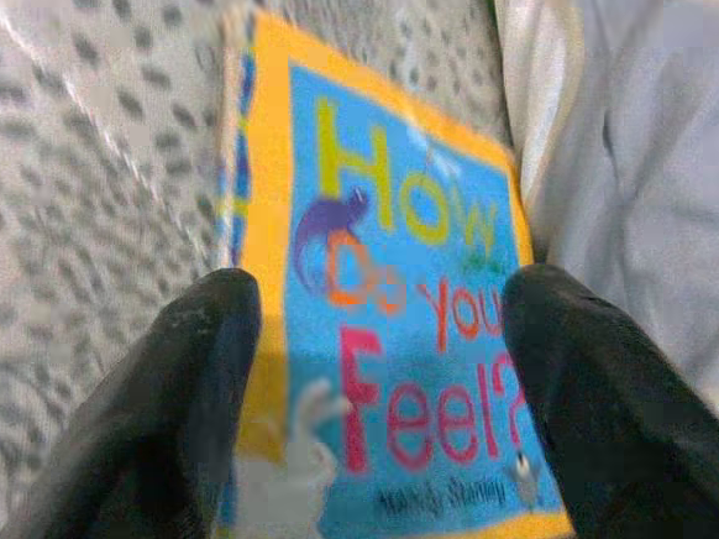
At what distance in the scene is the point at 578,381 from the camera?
0.072m

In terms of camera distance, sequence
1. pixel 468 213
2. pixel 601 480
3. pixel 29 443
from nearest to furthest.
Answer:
pixel 601 480 < pixel 29 443 < pixel 468 213

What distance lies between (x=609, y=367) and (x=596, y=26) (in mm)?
228

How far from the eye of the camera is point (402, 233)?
0.173m

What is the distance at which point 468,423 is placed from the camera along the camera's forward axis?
171mm

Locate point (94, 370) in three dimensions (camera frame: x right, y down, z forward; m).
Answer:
(-0.060, 0.023, 0.112)

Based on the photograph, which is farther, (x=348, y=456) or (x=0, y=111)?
(x=348, y=456)

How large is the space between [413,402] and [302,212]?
0.224ft

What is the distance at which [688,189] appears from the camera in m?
0.198

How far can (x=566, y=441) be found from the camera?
0.077 meters

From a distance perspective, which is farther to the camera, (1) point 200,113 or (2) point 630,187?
(2) point 630,187

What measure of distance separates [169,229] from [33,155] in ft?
0.112

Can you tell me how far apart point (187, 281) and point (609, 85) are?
0.680 feet

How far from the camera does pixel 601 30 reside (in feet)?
0.769

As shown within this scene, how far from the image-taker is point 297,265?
5.66 inches

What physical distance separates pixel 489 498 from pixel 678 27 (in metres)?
0.199

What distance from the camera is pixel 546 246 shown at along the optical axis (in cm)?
24.9

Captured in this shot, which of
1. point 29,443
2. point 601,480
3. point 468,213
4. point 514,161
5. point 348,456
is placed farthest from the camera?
point 514,161

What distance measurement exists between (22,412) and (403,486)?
10.1 centimetres

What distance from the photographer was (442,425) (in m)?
0.164

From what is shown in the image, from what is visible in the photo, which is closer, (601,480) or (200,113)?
(601,480)

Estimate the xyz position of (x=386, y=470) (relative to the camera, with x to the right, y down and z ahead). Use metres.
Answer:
(0.008, 0.058, 0.146)

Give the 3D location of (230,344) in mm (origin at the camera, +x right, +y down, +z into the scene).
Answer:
(-21, 12, 80)
